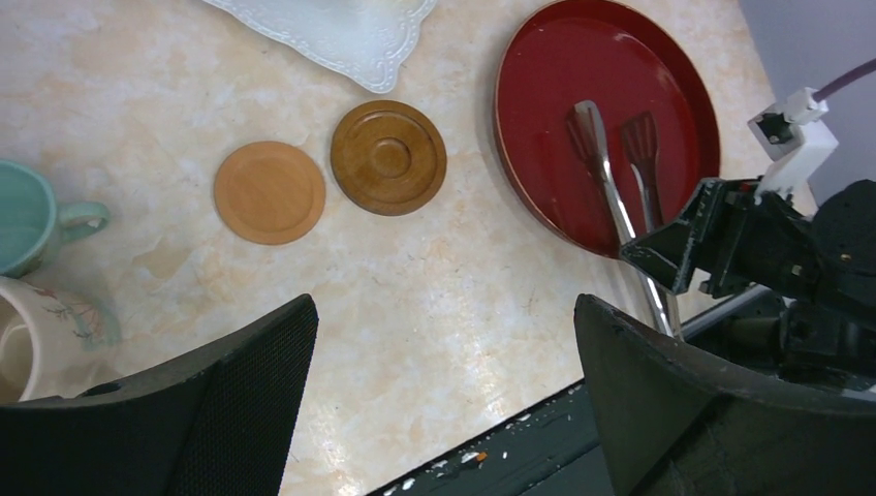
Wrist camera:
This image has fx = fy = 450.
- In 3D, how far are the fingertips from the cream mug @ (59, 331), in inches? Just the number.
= 8.7
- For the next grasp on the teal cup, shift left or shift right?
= left
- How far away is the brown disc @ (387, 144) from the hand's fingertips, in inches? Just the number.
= 11.8
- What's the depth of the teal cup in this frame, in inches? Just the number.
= 11.5
